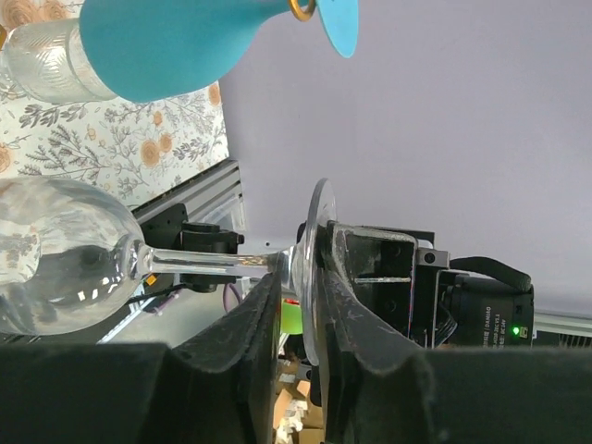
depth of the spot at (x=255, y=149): 0.826 metres.
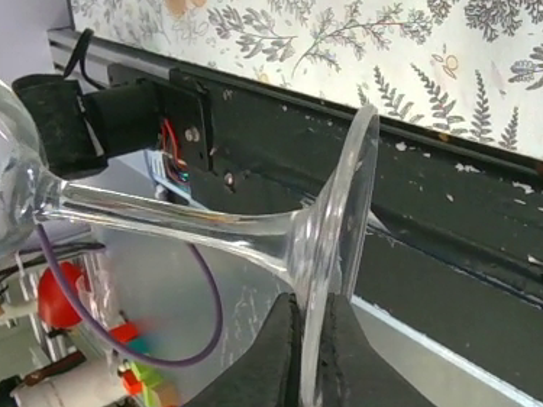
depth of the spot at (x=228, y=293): 0.612 metres.
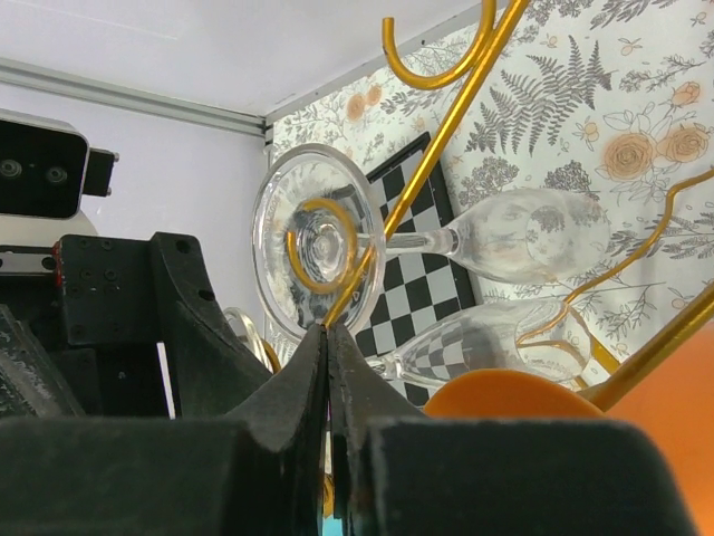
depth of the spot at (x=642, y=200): 0.407 metres.
